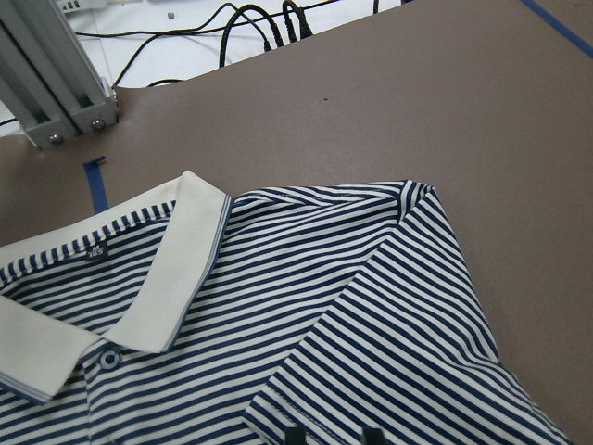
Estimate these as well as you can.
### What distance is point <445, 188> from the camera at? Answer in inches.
approx. 11.5 in

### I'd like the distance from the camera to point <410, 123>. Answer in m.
approx. 0.325 m

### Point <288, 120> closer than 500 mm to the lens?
yes

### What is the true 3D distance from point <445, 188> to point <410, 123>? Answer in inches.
approx. 2.5 in

